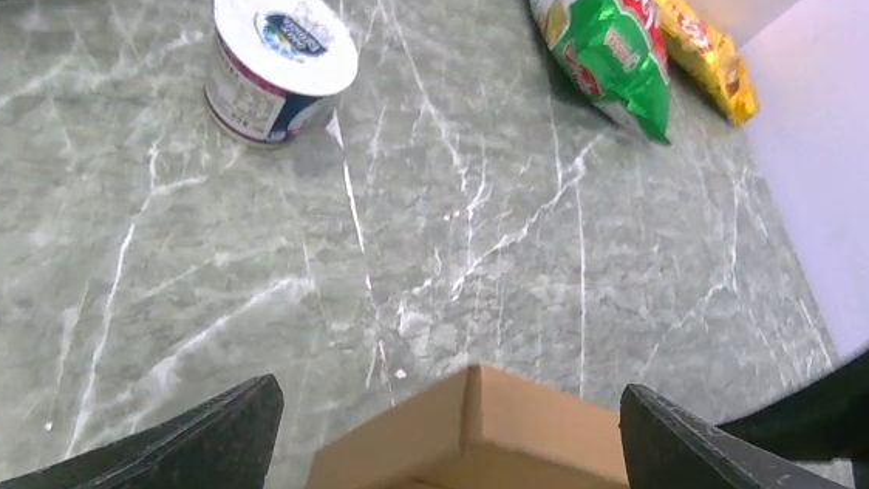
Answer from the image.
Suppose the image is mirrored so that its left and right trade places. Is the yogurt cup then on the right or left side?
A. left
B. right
B.
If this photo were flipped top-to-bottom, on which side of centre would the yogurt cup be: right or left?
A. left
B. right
A.
